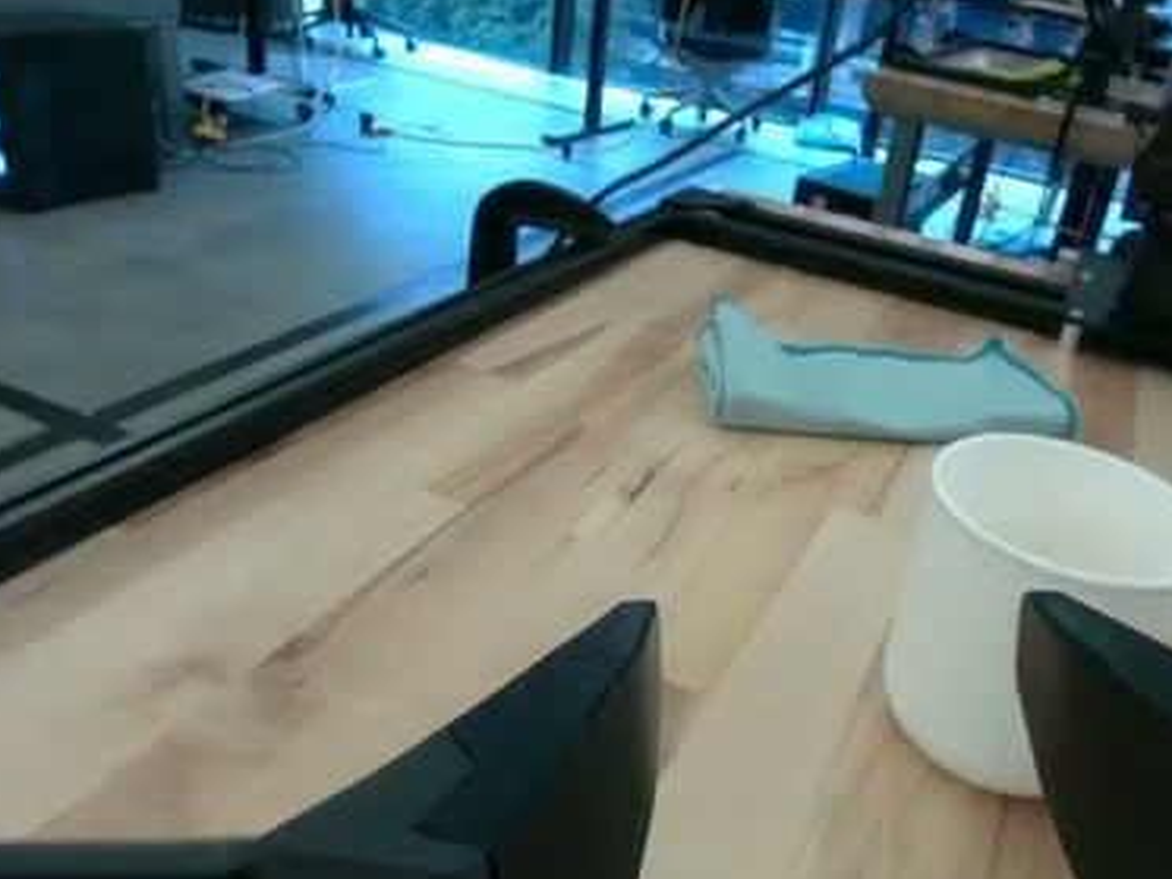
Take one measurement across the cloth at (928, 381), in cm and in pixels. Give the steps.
Real span ≈ 21.0 cm
Edge pixels: (701, 361), (1062, 393)
Span in pixels = sqrt((1062 - 701)^2 + (393 - 361)^2) = 362 px
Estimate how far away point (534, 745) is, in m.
0.07
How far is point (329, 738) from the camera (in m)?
0.30
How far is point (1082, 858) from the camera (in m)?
0.09
